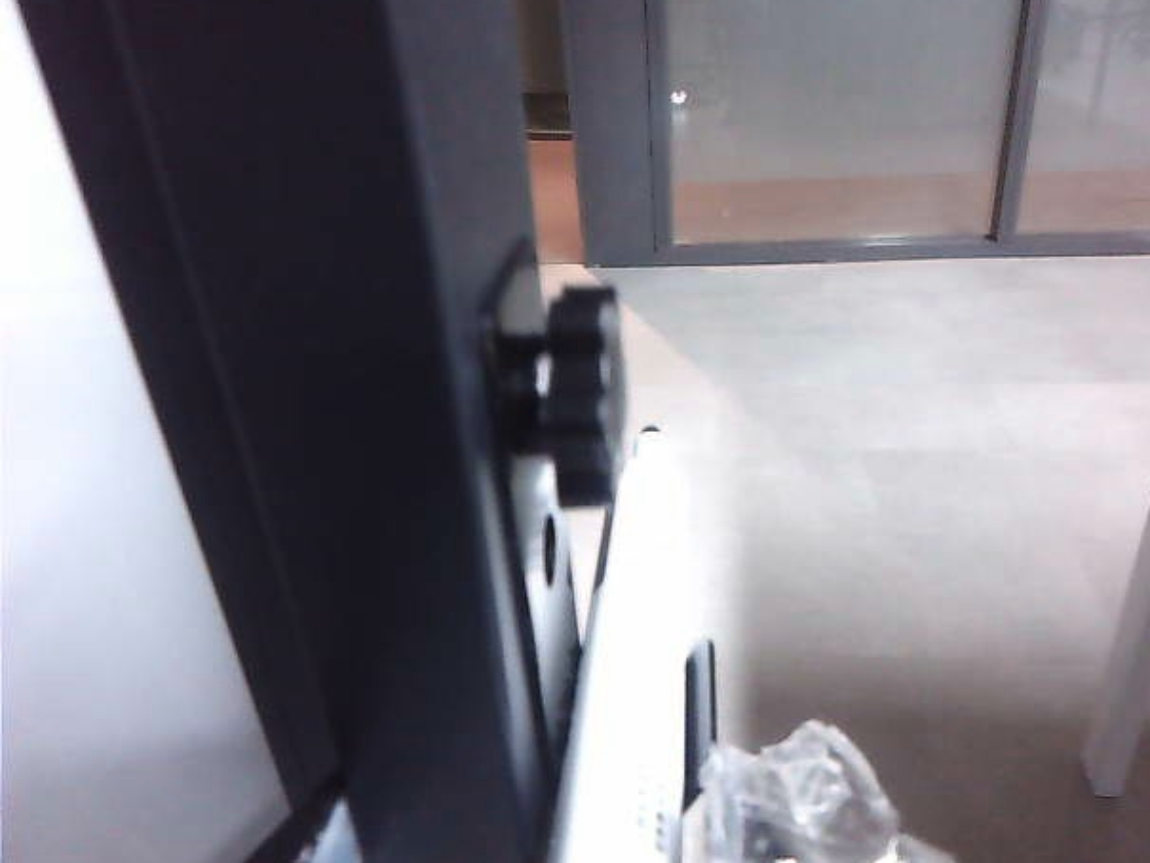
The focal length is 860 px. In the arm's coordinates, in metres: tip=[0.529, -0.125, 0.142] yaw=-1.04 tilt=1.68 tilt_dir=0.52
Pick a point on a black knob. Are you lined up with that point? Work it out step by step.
Black knob: pixel (573, 392)
Spot straight below the gripper: (538, 778)
Offset right in the picture ≈ 0.007 m
Offset up in the picture ≈ 0.004 m
Picture right, in the arm's axes = (cos(yaw), sin(yaw)) = (cos(-1.04), sin(-1.04)) = (0.506, -0.862)
Picture up, in the arm's axes = (-sin(yaw), cos(yaw)) = (0.862, 0.506)
Move = offset right * picture right + offset up * picture up = 0.007 * (0.506, -0.862) + 0.004 * (0.862, 0.506) = (0.007, -0.004) m
Goal = tip + move = (0.529, -0.125) + (0.007, -0.004) = (0.536, -0.129) m
Length of the move = sqrt(0.007^2 + (-0.004)^2) = 0.008 m
Lined up (within 0.02 m)? 0.008 < 0.02, so yes
